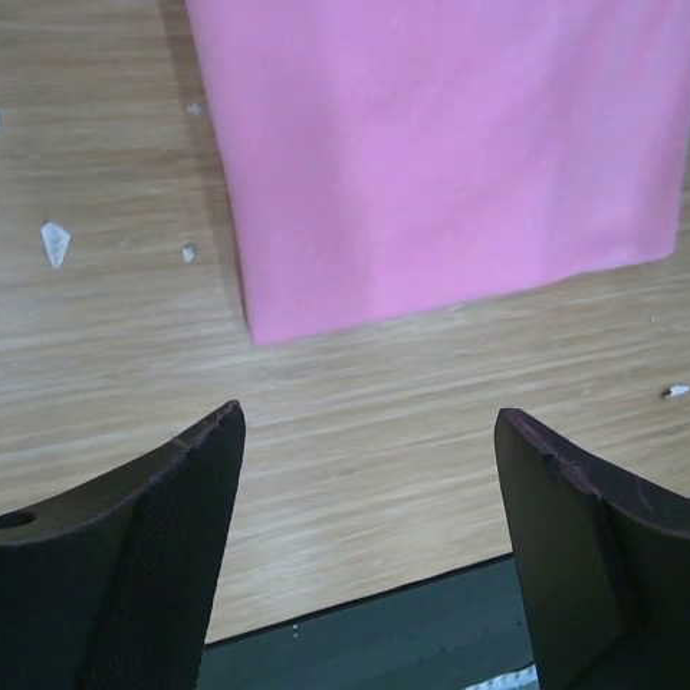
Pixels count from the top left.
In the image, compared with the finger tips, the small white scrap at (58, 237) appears higher.
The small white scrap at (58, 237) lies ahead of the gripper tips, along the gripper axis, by 0.083m.
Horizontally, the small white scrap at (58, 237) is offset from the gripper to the left.
